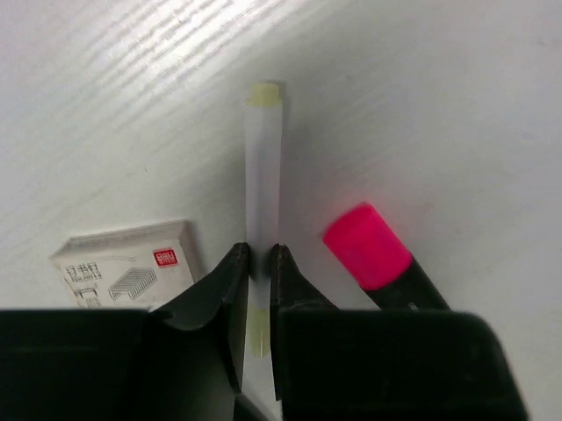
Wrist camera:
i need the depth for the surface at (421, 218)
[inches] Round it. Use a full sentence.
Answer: The surface at (421, 218) is at a depth of 6in.
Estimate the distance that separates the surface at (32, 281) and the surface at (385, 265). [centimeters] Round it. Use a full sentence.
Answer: The vector from the surface at (32, 281) to the surface at (385, 265) has a length of 16cm.
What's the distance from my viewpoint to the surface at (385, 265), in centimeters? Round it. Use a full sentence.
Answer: The surface at (385, 265) lies at roughly 15cm from the camera.
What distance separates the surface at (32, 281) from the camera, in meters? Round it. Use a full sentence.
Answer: In this image, the depth of the surface at (32, 281) is roughly 0.16m.
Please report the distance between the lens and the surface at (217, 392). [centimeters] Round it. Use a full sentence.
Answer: Along the camera's viewing axis, the surface at (217, 392) is 7cm out.
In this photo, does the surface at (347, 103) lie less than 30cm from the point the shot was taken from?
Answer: Yep.
